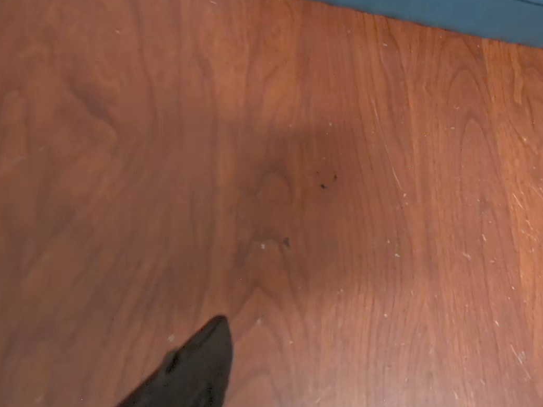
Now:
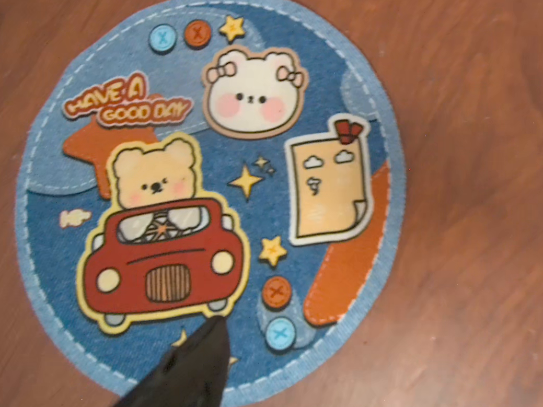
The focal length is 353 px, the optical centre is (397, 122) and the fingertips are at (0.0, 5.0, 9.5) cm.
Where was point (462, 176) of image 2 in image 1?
[28, 217]
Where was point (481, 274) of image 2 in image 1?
[86, 298]
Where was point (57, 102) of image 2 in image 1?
out of view
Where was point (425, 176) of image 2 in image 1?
out of view
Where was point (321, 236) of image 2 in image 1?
out of view
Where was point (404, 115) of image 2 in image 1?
out of view
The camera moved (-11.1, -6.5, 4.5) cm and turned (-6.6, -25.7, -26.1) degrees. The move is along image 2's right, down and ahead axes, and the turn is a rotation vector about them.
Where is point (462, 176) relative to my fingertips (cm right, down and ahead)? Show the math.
In image 1: (28, 217)
Lens distortion: small
Without the rotation = (28, 217) rotated by (6.6, 25.7, 26.1) degrees = (266, 60)
Parallax in x = 266 - 462 = -196 px
Pixels from centre = 266 - 397 = -131 px
Depth = (focal length · move right - pixels from centre · move ahead) / parallax = (353 · (-11.1) - (-131) · 4.5) / (-196) = (-3918.3 - (-589.5)) / (-196) = -3328.8 / (-196) = 17.0 cm
Right of the camera = (x - centre x) · depth / focal length = (462 - 397) · 17.0 / 353 = 3.1 cm
Down from the camera = (y - centre y) · depth / focal length = (176 - 122) · 17.0 / 353 = 2.6 cm
Offset = (right, down, depth) - fingertips = (3.1, 2.6, 17.0) - (0.0, 5.0, 9.5) = (3.1, -2.4, 7.5) cm
Is that point where the fingertips would close? no
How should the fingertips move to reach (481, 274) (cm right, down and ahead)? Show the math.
In image 1: (86, 298)
Lens distortion: small
Without the rotation = (86, 298) rotated by (6.6, 25.7, 26.1) degrees = (275, 133)
Parallax in x = 275 - 481 = -206 px
Pixels from centre = 275 - 397 = -122 px
Depth = (focal length · move right - pixels from centre · move ahead) / parallax = (353 · (-11.1) - (-122) · 4.5) / (-206) = (-3918.3 - (-549)) / (-206) = -3369.3 / (-206) = 16.4 cm
Right of the camera ≈ 3.9 cm
Down from the camera ≈ 6.6 cm
Offset = (right, down, depth) - fingertips = (3.9, 6.6, 16.4) - (0.0, 5.0, 9.5) = (3.9, 1.6, 6.9) cm
Is that point where the fingertips would close? no
